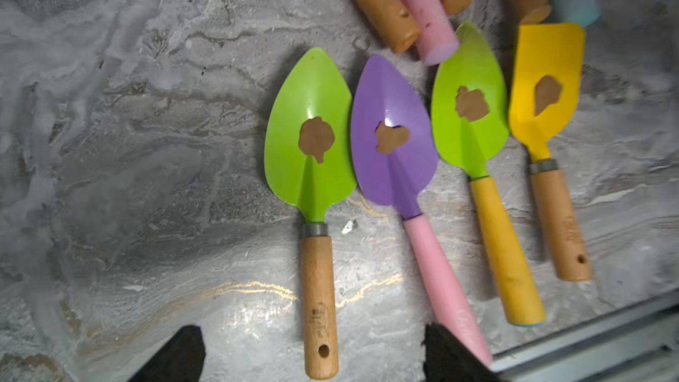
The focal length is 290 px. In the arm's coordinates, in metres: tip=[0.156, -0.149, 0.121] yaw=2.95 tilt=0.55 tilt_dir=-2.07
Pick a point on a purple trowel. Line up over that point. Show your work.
Purple trowel: at (394, 150)
Where the gripper would land: (287, 264)
Gap right in the image ~ 0.081 m
Gap up in the image ~ 0.079 m
Image right, in the arm's axes = (cos(yaw), sin(yaw)) = (cos(2.95), sin(2.95)) = (-0.982, 0.190)
Image up, in the arm's axes = (-sin(yaw), cos(yaw)) = (-0.190, -0.982)
Move = gap right * image right + gap up * image up = 0.081 * (-0.982, 0.190) + 0.079 * (-0.190, -0.982) = (-0.095, -0.062) m
Goal = tip + move = (0.156, -0.149) + (-0.095, -0.062) = (0.061, -0.211) m
Distance to move = sqrt((-0.095)**2 + (-0.062)**2) = 0.113 m
Lined up to begin with (within 0.02 m)? 0.113 >= 0.02, so no
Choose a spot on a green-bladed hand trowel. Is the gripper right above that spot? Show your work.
Green-bladed hand trowel: at (310, 175)
Where the gripper would land: (287, 264)
Gap right in the image ~ 0.015 m
Gap up in the image ~ 0.060 m
Image right, in the arm's axes = (cos(yaw), sin(yaw)) = (cos(2.95), sin(2.95)) = (-0.982, 0.190)
Image up, in the arm's axes = (-sin(yaw), cos(yaw)) = (-0.190, -0.982)
Move = gap right * image right + gap up * image up = 0.015 * (-0.982, 0.190) + 0.060 * (-0.190, -0.982) = (-0.026, -0.056) m
Goal = tip + move = (0.156, -0.149) + (-0.026, -0.056) = (0.130, -0.205) m
Distance to move = sqrt((-0.026)**2 + (-0.056)**2) = 0.062 m
Lined up (within 0.02 m)? 0.062 >= 0.02, so no
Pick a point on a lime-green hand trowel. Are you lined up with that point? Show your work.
Lime-green hand trowel: at (469, 103)
Where the gripper would land: (287, 264)
Gap right in the image ~ 0.146 m
Gap up in the image ~ 0.116 m
Image right, in the arm's axes = (cos(yaw), sin(yaw)) = (cos(2.95), sin(2.95)) = (-0.982, 0.190)
Image up, in the arm's axes = (-sin(yaw), cos(yaw)) = (-0.190, -0.982)
Move = gap right * image right + gap up * image up = 0.146 * (-0.982, 0.190) + 0.116 * (-0.190, -0.982) = (-0.165, -0.086) m
Goal = tip + move = (0.156, -0.149) + (-0.165, -0.086) = (-0.009, -0.235) m
Distance to move = sqrt((-0.165)**2 + (-0.086)**2) = 0.186 m
Lined up (within 0.02 m)? 0.186 >= 0.02, so no
